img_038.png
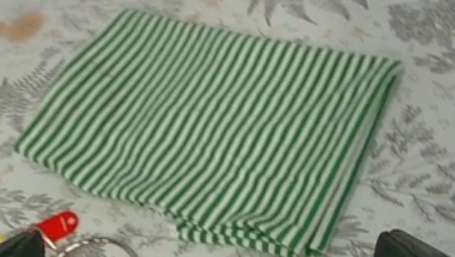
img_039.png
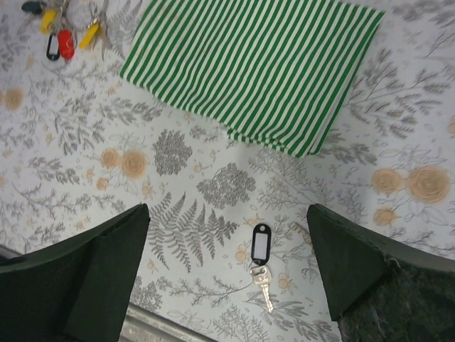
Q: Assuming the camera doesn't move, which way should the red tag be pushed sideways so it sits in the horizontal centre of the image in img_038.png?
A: right
